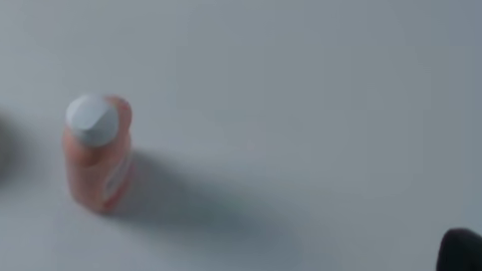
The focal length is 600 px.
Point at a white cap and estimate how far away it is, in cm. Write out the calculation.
Position in the image: (91, 116)
Edges: (66, 121), (118, 121)
Apparent size = 118 - 66 = 52 px
Actual size: about 2.6 cm
Distance from the camera = focal length * actual size / apparent size = 600 * 2.6 / 52 = 30.0 cm
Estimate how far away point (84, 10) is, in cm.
47.0
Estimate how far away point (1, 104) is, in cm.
42.7
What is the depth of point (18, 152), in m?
0.411
